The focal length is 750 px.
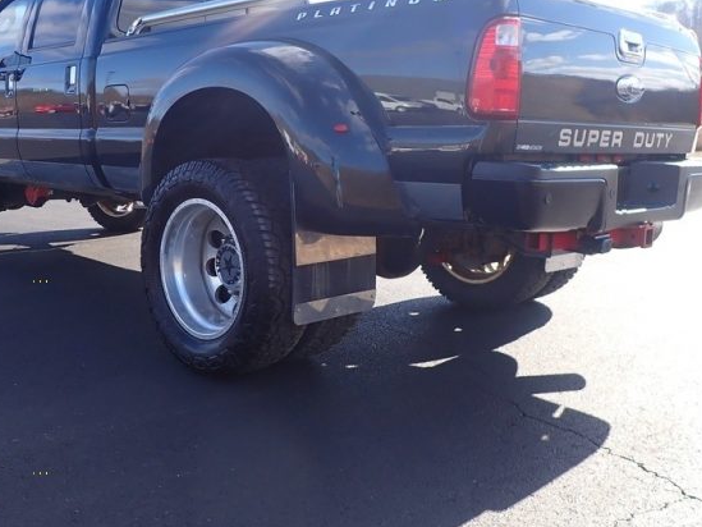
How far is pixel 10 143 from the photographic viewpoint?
5.25 m

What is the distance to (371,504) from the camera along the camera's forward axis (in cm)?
250

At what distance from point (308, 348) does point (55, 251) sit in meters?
4.23

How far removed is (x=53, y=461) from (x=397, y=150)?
68.3 inches

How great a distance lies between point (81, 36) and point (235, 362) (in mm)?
2529

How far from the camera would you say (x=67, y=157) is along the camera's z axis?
474 centimetres

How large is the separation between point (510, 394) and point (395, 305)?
1675 millimetres

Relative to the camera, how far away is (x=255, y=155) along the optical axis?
3943 mm

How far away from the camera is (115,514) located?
2365mm

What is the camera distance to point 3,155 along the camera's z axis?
17.6ft

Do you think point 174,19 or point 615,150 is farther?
point 174,19

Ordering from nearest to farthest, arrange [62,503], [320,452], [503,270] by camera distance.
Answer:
1. [62,503]
2. [320,452]
3. [503,270]

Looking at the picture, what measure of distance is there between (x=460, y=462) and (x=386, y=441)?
29 cm

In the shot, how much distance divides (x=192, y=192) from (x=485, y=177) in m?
1.46

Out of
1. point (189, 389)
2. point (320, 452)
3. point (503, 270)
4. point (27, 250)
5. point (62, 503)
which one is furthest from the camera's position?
point (27, 250)

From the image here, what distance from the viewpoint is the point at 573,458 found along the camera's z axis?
2.91 m

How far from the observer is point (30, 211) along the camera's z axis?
10.2 meters

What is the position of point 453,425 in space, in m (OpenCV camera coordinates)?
(0.41, 0.65, 3.16)

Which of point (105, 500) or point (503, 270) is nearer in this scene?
point (105, 500)

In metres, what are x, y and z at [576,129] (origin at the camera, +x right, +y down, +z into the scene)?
(0.88, -0.53, 3.02)

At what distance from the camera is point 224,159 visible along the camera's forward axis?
362 cm

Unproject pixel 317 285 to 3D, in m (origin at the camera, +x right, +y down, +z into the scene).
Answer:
(-0.14, 0.09, 3.19)

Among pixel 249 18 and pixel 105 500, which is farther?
pixel 249 18
